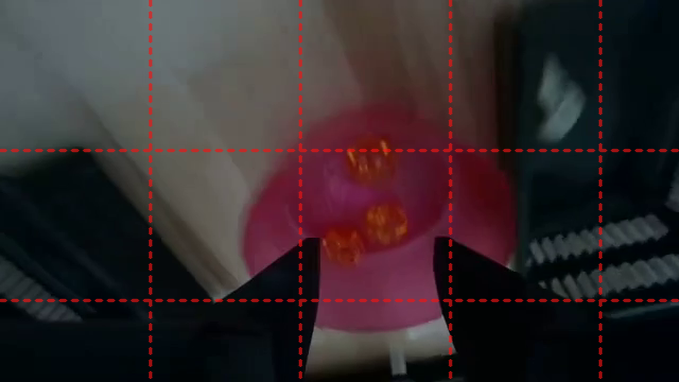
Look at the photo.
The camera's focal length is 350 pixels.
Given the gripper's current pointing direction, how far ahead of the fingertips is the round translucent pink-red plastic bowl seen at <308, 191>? 7.2 centimeters
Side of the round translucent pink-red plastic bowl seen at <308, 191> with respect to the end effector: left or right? left
